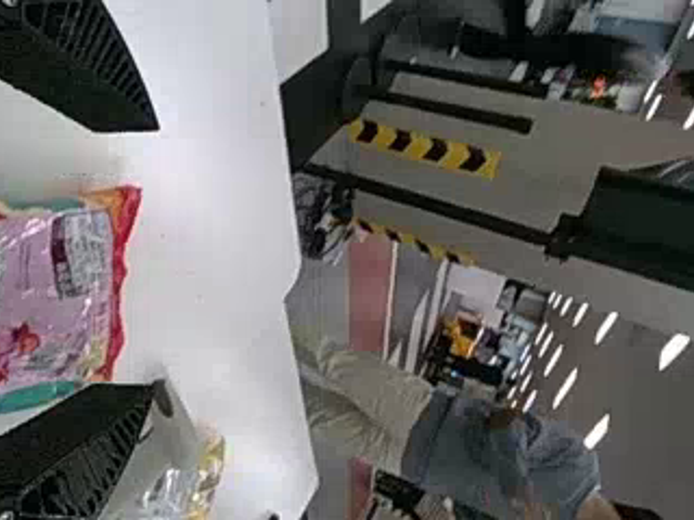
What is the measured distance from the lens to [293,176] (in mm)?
2169

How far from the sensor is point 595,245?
4.697 ft

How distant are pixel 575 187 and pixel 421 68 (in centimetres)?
101.6

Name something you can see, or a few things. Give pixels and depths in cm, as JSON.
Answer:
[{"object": "pink bag", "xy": [29, 293], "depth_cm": 27.9}]

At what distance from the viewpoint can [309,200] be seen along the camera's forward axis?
237.2 cm

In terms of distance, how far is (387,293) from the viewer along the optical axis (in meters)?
4.533

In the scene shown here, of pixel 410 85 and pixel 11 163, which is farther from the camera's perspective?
pixel 410 85

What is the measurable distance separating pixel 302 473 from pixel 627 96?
12.826m

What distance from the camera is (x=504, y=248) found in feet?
8.376

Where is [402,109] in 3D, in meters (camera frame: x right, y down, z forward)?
(0.297, -0.819, 2.557)

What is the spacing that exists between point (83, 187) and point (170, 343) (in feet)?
0.722

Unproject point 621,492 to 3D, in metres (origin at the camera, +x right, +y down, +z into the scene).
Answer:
(3.036, 2.590, 5.326)

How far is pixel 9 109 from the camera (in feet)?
0.932

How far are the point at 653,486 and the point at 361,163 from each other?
15.294 ft

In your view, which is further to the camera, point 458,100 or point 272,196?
point 458,100

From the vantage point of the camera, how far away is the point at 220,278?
558 mm

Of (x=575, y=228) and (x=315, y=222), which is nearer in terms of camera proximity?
(x=575, y=228)

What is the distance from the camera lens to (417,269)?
18.424ft
